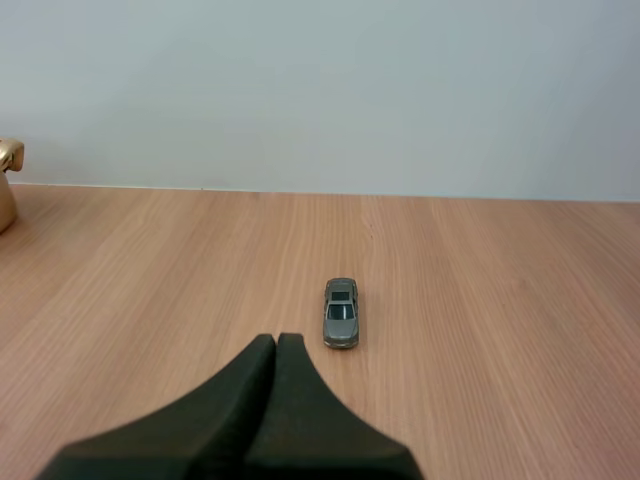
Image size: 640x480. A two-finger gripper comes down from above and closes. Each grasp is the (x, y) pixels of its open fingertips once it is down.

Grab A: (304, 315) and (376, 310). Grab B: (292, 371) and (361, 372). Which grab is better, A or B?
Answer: A

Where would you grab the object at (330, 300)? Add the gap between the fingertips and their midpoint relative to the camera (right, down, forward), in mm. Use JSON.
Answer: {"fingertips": [[311, 315], [371, 317]], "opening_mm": 47, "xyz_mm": [15, 57, 304]}

